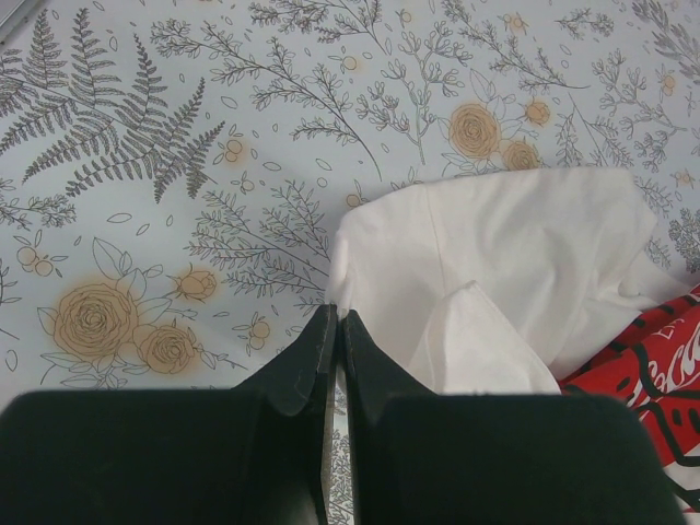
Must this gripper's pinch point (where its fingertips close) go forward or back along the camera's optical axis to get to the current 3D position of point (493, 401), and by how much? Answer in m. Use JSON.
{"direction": "back", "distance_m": 0.117}

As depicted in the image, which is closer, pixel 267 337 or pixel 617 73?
pixel 267 337

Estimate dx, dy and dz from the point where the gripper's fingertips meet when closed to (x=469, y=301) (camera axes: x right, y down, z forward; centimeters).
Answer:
(7.1, 0.1, 8.5)

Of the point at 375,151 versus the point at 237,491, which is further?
the point at 375,151

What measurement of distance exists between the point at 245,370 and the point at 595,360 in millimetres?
227

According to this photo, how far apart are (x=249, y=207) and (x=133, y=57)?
10.7cm

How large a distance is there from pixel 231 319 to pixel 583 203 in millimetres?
234

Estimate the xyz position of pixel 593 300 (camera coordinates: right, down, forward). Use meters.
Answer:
(0.175, 0.023, 0.295)

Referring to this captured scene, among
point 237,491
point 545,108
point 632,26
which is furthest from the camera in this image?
point 632,26

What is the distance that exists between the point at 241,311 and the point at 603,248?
23.6 centimetres

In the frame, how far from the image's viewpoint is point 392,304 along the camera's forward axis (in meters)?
0.253

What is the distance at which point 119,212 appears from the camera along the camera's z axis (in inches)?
9.29

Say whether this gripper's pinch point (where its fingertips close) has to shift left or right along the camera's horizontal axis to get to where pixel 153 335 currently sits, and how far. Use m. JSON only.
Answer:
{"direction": "left", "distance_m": 0.103}

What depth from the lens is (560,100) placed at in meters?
0.316

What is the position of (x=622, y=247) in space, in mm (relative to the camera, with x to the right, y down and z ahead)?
(188, -13, 283)

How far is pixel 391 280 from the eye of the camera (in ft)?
0.836

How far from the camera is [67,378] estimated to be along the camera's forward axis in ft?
0.739

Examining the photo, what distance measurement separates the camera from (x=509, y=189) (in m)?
0.283

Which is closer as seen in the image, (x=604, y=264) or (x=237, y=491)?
(x=237, y=491)

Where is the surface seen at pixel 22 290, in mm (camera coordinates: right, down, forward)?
(-167, 12, 222)

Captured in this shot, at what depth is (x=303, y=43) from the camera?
268 mm

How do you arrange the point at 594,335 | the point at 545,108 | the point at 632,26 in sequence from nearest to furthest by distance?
the point at 594,335
the point at 545,108
the point at 632,26

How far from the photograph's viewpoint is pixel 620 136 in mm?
329

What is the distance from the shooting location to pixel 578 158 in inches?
12.50

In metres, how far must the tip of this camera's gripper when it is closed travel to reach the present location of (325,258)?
0.117

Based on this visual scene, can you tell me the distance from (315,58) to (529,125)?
0.160 m

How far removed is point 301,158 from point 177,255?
0.306ft
